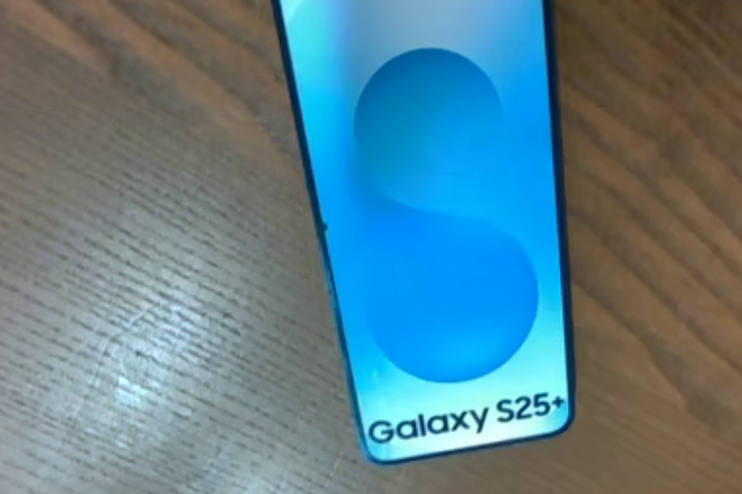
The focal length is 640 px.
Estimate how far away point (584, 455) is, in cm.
23.8
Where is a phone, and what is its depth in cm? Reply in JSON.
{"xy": [420, 71], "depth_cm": 17.6}
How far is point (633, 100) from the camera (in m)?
0.195
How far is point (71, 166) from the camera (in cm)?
18.1
